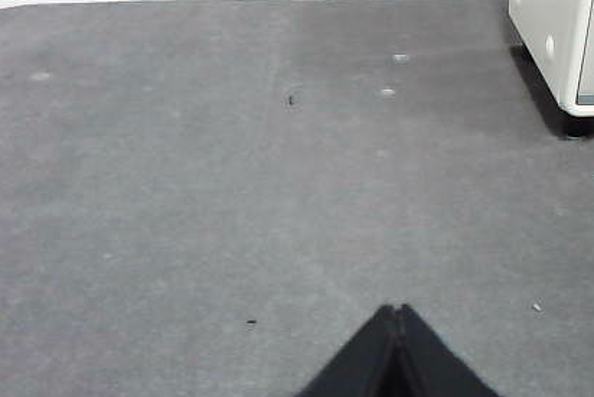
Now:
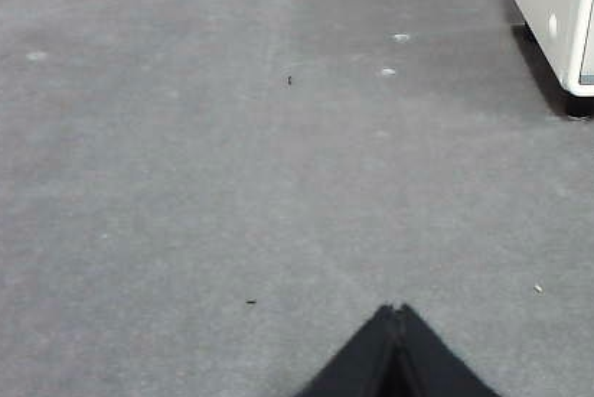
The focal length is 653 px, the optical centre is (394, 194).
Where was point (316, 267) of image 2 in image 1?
[316, 287]
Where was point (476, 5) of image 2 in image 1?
[475, 26]
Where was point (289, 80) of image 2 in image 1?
[289, 100]
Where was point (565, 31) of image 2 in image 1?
[562, 52]
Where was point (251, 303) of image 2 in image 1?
[252, 323]
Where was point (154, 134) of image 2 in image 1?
[157, 155]
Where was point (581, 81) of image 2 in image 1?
[578, 101]
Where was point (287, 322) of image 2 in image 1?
[287, 342]
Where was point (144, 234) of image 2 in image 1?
[146, 254]
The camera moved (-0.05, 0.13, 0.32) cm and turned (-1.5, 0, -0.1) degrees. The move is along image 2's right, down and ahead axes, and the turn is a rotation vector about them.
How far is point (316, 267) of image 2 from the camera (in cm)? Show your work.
Same point in image 1: (316, 287)
Lens distortion: small
With the camera's turn undone = (316, 287) rotated by (1.5, 0, 0.1) degrees = (316, 269)
Parallax in y = 269 − 267 = 2 px, too small to triangulate
Estimated depth ≈ 31.7 cm
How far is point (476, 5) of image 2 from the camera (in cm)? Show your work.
Same point in image 1: (475, 26)
Lens distortion: small
With the camera's turn undone = (475, 26) rotated by (1.5, 0, 0.1) degrees = (476, 8)
Parallax in y = 8 − 5 = 3 px, too small to triangulate
Estimated depth ≈ 63.4 cm
